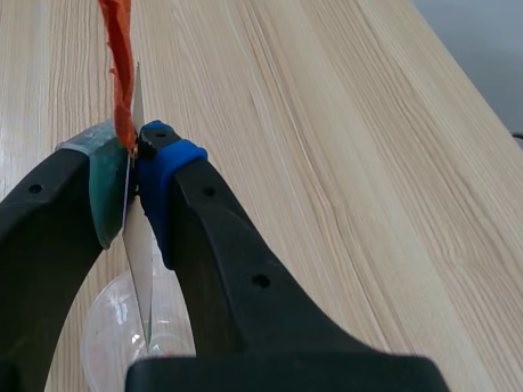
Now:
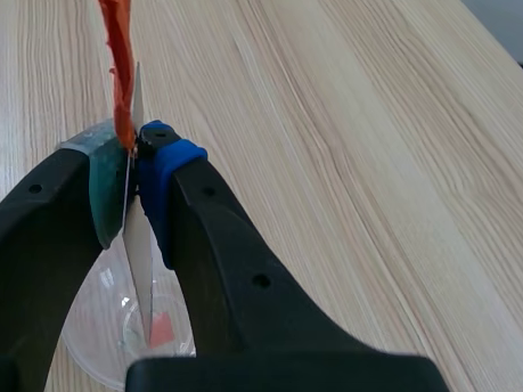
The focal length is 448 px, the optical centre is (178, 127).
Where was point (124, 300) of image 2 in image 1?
[135, 337]
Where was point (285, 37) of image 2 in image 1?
[298, 95]
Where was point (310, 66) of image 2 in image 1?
[320, 126]
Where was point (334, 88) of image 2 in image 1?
[341, 149]
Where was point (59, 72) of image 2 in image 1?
[87, 112]
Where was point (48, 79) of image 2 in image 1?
[76, 118]
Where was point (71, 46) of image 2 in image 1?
[99, 88]
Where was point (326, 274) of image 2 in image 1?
hidden
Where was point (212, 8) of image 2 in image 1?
[232, 62]
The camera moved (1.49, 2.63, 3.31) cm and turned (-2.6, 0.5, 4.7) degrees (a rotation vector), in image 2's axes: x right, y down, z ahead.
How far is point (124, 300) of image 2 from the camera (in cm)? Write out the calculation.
Same point in image 1: (135, 337)
Lens distortion: small
With the camera's turn undone = (135, 337) rotated by (2.6, -0.5, -4.7) degrees = (148, 316)
Disparity in x = 148 - 124 = 24 px
Pixels from centre = 148 - 178 = -30 px
Depth = (focal length · move right - pixels from centre · move ahead) / disparity = (448 · 1.49 - (-30) · 3.31) / 24 = (667.52 - (-99.3)) / 24 = 766.82 / 24 = 32.0 cm
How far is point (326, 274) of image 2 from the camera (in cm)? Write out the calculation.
Same point in image 1: hidden, so can't triangulate
Depth ≈ 33.6 cm
